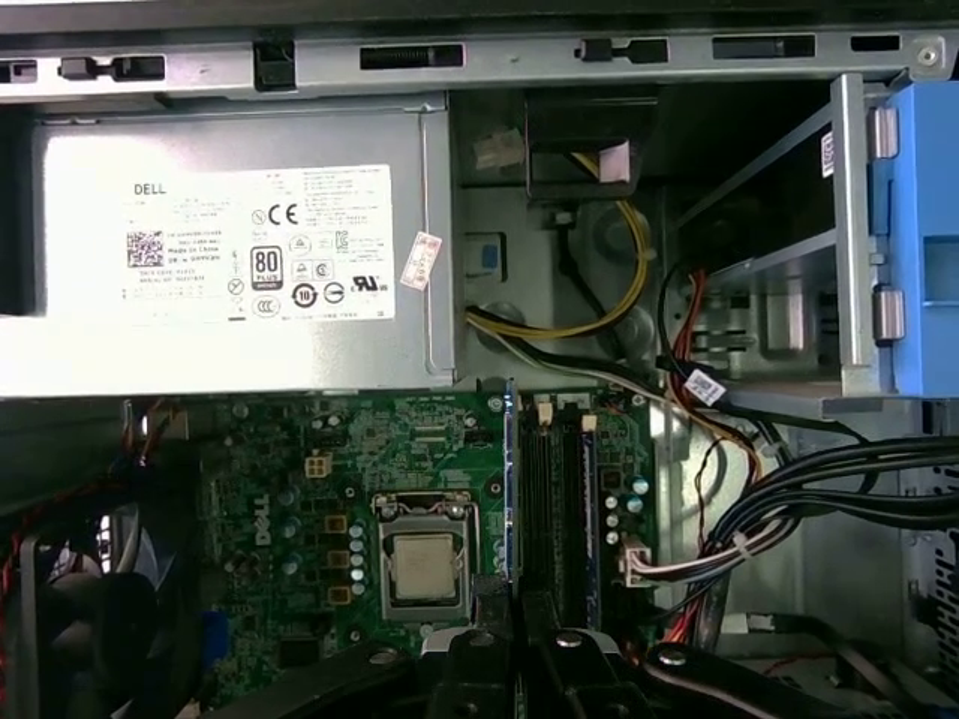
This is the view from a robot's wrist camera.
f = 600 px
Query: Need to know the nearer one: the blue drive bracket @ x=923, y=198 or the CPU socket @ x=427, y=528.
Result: The blue drive bracket, it seems.
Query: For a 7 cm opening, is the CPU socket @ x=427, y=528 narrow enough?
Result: yes
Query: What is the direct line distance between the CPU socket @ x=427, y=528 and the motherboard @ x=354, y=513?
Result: 3.9 cm
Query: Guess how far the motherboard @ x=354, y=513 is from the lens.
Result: 30.4 cm or so.
